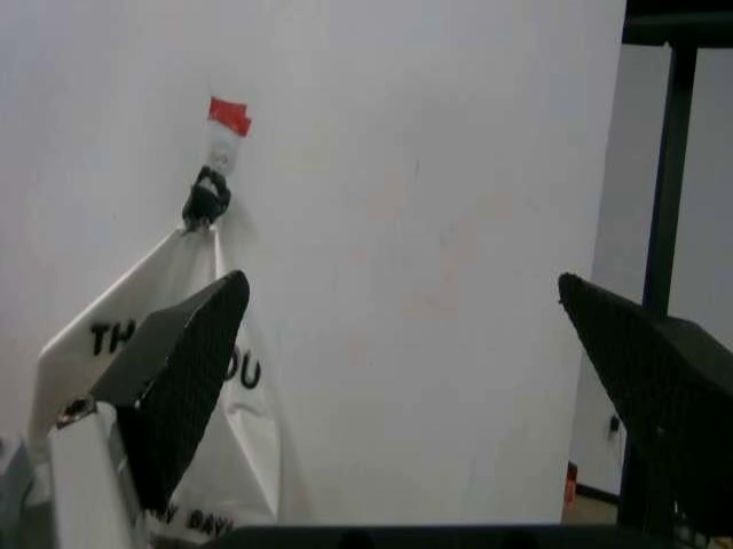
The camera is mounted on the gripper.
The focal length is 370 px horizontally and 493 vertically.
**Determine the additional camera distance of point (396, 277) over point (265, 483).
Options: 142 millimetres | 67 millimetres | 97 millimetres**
67 millimetres

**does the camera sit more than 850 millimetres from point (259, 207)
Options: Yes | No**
No

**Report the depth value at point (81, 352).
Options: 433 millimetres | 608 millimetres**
433 millimetres

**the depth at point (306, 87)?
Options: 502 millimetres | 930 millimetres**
502 millimetres

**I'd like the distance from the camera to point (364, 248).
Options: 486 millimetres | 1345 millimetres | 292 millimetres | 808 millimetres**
486 millimetres

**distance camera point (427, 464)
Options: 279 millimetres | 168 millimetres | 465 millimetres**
465 millimetres

